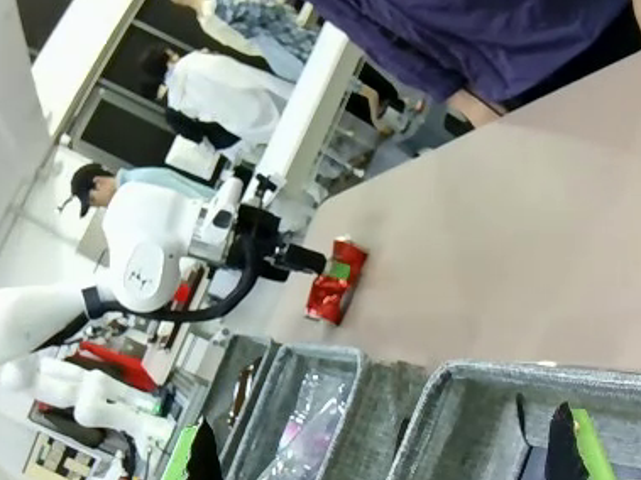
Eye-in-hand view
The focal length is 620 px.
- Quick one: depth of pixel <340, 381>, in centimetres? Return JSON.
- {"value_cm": 64.6}
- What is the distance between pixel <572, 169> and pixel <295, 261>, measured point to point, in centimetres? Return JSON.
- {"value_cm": 43.5}
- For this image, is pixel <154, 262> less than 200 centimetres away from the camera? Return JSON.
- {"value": true}
